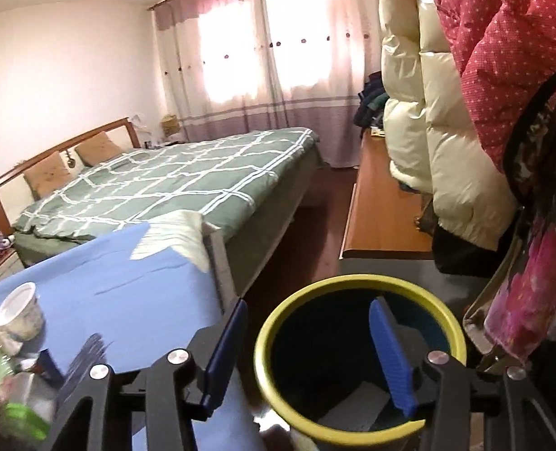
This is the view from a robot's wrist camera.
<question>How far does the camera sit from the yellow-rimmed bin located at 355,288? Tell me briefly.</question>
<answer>It's roughly 360 millimeters from the lens.</answer>
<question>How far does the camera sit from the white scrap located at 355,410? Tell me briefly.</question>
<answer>It's roughly 385 millimeters from the lens.</answer>
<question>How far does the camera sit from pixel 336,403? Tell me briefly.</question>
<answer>It's roughly 400 millimeters from the lens.</answer>
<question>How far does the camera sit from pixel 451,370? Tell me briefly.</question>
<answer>It's roughly 59 millimeters from the lens.</answer>
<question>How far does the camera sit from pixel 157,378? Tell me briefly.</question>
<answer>It's roughly 63 millimeters from the lens.</answer>
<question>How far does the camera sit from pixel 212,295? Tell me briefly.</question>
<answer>It's roughly 334 millimeters from the lens.</answer>
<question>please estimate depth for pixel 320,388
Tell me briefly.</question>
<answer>Around 406 millimeters.</answer>
